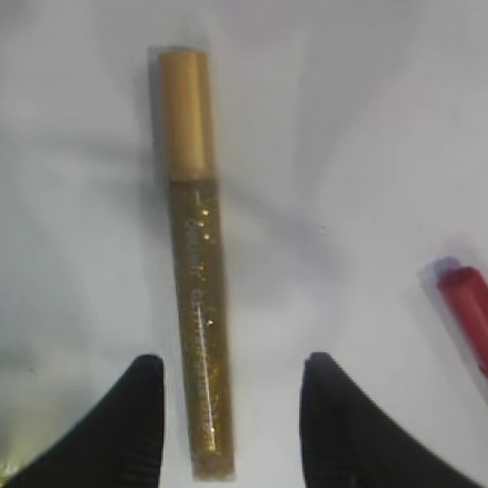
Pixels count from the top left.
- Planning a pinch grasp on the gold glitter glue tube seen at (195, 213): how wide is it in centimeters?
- Approx. 1.4 cm.
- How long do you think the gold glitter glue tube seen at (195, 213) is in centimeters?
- Approx. 12.9 cm.
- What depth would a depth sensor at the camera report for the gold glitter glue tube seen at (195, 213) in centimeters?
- Approx. 14.9 cm.
